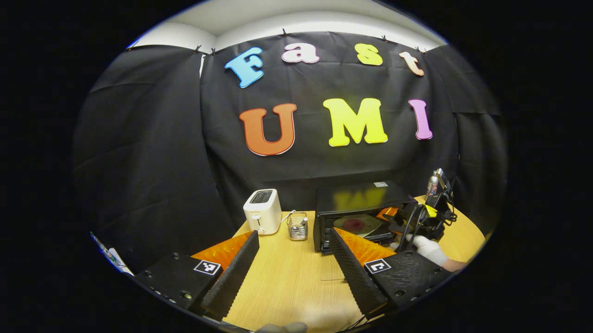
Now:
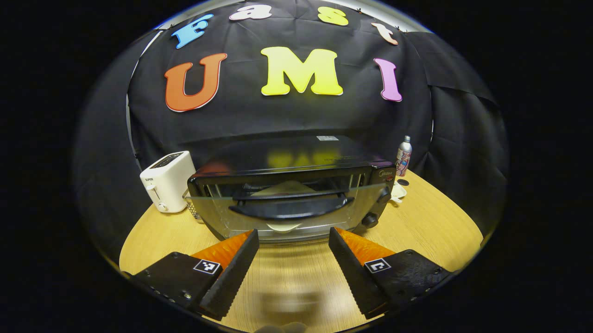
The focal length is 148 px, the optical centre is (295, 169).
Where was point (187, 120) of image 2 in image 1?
[269, 163]
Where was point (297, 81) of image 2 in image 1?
[354, 133]
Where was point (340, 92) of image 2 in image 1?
[385, 139]
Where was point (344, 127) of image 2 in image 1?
[390, 168]
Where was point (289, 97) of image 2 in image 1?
[348, 146]
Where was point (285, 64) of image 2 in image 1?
[343, 116]
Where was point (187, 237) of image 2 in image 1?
[286, 251]
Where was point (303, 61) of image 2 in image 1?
[356, 113]
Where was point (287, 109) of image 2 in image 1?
[347, 157]
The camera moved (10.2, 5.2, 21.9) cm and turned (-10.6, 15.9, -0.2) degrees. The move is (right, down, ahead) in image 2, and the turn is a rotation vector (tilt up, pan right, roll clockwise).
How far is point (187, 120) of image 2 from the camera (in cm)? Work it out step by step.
Same point in image 1: (269, 163)
Lens distortion: too large to triangulate
Estimated depth ≈ 45.4 cm
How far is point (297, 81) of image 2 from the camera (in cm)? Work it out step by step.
Same point in image 1: (354, 133)
Lens distortion: too large to triangulate
Estimated depth ≈ 49.0 cm
